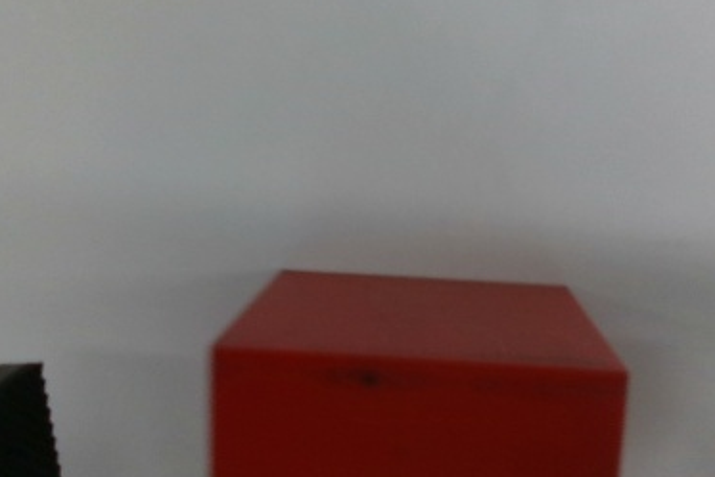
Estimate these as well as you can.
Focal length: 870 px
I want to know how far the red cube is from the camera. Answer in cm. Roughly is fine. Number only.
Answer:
11
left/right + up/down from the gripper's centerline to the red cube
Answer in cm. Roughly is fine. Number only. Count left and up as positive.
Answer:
(0, 1)
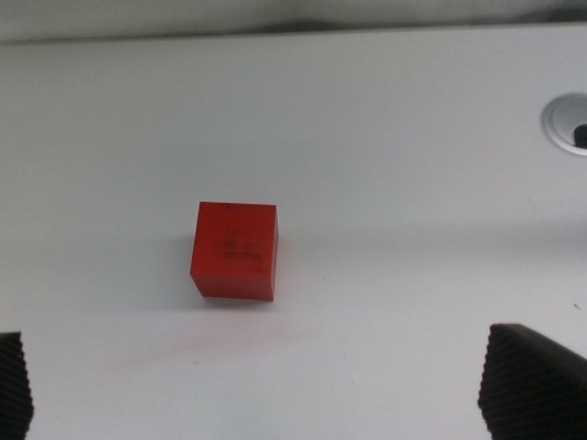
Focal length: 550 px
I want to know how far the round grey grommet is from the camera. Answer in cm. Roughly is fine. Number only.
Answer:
42
